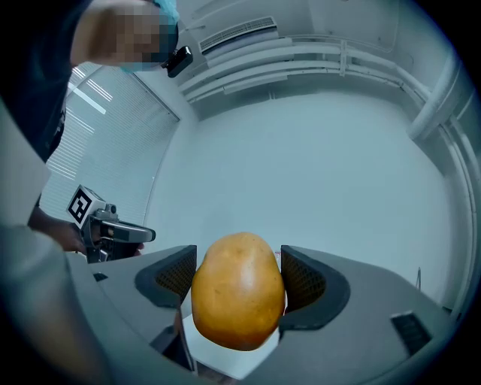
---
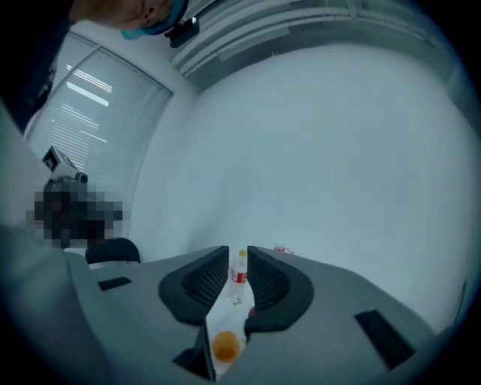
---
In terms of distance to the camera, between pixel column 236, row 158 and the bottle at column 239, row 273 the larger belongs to pixel column 236, row 158.
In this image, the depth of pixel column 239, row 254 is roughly 1.5ft.
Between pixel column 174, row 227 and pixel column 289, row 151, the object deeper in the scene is pixel column 174, row 227.
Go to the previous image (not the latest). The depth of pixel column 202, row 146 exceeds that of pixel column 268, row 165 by 1.4ft.
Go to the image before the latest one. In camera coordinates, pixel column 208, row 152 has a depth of 4.2ft.
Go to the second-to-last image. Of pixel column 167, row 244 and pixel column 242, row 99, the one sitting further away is pixel column 242, row 99.
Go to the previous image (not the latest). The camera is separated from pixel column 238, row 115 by 4.4ft.
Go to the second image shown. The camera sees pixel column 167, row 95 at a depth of 3.3ft.
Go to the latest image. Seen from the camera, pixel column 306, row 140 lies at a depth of 1.6ft.
